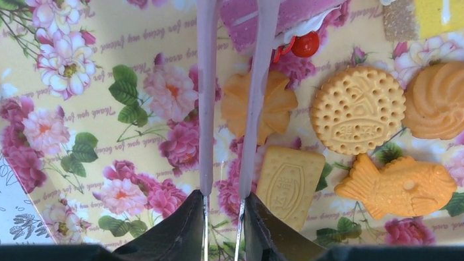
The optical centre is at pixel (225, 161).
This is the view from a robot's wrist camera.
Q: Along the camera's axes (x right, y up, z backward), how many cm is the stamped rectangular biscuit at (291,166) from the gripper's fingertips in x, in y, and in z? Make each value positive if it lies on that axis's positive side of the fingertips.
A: (4.0, 1.5, -1.8)
